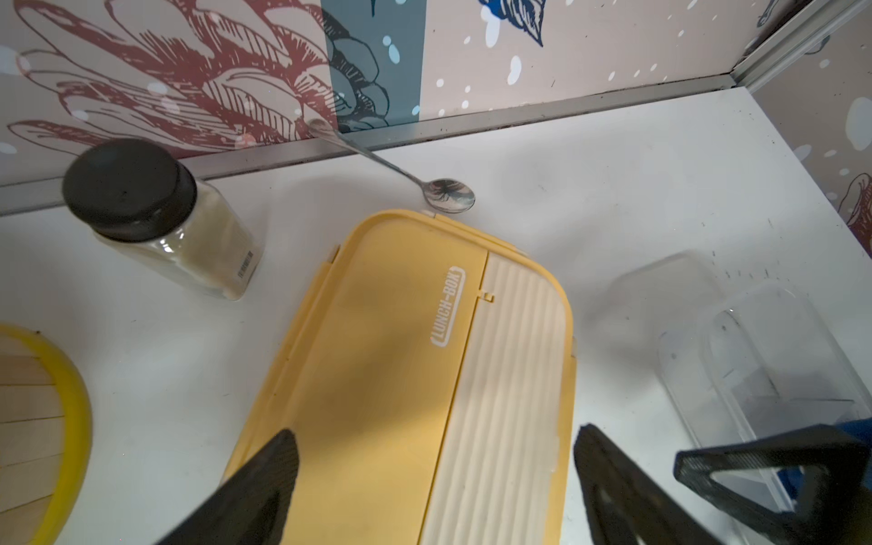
Should the gripper move down or up in the image to stay away from the small jar? Format: JSON -> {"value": "down"}
In the direction the gripper is pointing, would moving 0.1 m take the fingertips beyond the small jar? Format: JSON -> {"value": true}
gripper needs to line up with the small jar — move left or right? Format: JSON -> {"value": "left"}
